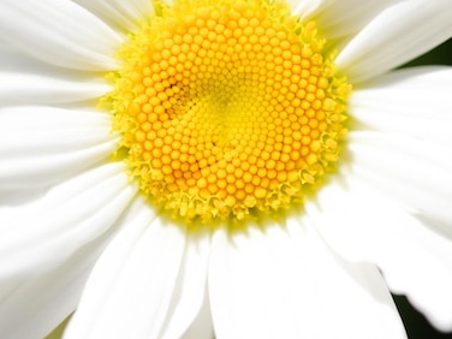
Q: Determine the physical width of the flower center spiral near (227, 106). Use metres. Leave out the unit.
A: 0.019
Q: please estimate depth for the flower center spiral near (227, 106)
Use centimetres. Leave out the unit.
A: 10.5
